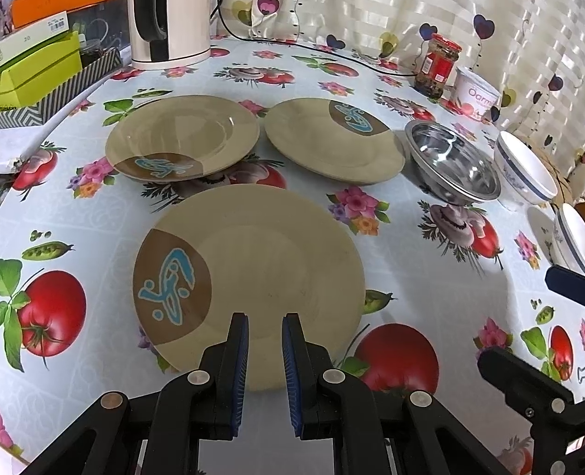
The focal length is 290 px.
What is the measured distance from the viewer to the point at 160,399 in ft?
0.197

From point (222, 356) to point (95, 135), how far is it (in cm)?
30.5

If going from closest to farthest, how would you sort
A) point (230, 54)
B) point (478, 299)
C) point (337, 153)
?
point (478, 299)
point (337, 153)
point (230, 54)

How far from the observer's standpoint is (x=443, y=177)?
236mm

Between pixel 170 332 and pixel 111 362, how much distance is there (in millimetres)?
46

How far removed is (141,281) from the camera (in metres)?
0.157

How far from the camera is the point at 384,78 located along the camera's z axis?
0.491 meters

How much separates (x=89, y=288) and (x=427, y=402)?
20.3 centimetres

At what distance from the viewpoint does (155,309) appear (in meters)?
0.150

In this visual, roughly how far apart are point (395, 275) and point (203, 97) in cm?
27.2

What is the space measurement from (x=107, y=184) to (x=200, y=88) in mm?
202

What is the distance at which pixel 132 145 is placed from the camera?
228 mm

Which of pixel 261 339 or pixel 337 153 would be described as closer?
pixel 261 339

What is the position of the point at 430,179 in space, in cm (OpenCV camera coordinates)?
(14.2, -6.0, 26.3)

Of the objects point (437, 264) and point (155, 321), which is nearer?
point (155, 321)

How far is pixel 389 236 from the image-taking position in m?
0.231

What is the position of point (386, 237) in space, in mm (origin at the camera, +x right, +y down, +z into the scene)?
(79, -1, 231)

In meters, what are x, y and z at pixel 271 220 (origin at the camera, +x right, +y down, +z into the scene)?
(-0.015, -0.012, 0.210)

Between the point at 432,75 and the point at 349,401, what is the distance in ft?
1.946

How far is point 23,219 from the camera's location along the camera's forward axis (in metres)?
0.176

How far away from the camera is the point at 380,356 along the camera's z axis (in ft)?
0.557

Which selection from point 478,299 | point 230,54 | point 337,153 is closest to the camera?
point 478,299

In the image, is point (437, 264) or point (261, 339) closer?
point (261, 339)
